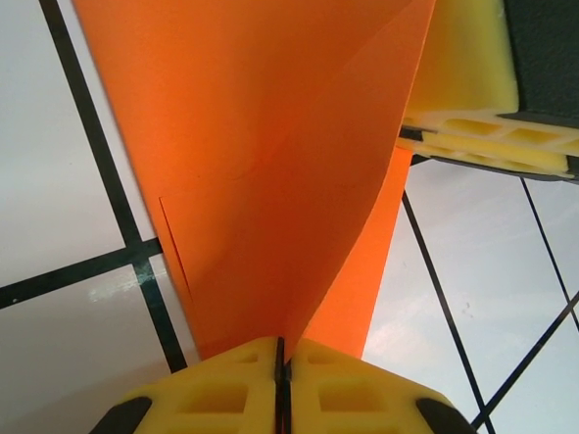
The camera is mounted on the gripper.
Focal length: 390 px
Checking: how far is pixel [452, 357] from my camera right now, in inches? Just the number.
5.7
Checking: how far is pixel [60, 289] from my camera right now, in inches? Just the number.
3.1
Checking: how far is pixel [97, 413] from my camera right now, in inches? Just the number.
3.1
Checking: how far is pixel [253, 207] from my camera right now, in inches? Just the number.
4.3
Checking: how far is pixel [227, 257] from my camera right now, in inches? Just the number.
4.0
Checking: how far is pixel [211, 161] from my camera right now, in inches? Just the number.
4.1
